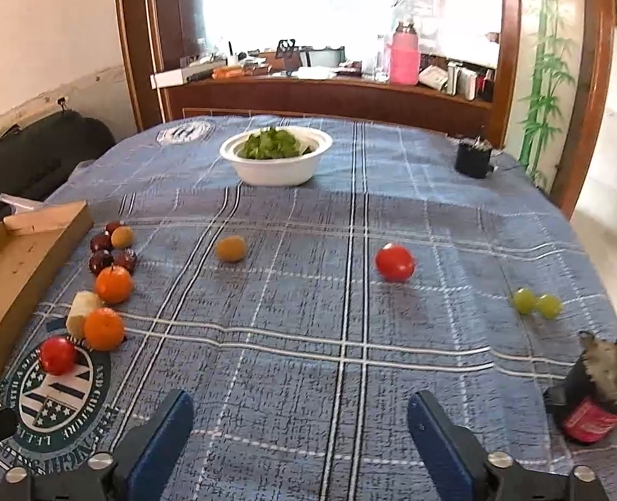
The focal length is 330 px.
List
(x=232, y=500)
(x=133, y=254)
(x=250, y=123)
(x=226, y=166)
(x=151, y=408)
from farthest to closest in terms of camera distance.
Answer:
(x=250, y=123), (x=226, y=166), (x=133, y=254), (x=151, y=408), (x=232, y=500)

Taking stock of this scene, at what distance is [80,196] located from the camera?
469 mm

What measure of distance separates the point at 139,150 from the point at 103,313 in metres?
0.52

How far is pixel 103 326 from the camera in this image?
21.0 centimetres

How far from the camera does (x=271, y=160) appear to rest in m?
0.38

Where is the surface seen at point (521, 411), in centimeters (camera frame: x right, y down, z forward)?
(14.9, 10.3, 17.1)

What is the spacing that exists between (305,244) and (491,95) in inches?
27.41

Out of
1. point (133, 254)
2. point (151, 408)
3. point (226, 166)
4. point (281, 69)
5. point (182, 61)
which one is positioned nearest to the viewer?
point (151, 408)

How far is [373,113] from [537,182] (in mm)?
540

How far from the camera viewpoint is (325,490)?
0.464 feet

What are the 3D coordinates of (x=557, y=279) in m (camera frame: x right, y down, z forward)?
(0.259, 0.017, 0.270)

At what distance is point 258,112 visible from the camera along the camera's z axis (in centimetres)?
96.1

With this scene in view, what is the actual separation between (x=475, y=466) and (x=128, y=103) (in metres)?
1.90

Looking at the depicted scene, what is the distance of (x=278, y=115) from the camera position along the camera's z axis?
933 mm

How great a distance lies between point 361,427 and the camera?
174 millimetres

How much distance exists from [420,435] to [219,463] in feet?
0.41

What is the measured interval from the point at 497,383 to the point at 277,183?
329mm

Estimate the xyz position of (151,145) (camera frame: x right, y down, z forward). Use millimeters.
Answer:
(-330, -239, 626)

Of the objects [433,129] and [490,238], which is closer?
[490,238]

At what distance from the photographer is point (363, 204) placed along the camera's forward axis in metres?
0.38

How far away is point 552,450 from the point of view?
0.14 meters

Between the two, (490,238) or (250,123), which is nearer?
(490,238)

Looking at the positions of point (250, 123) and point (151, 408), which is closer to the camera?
point (151, 408)
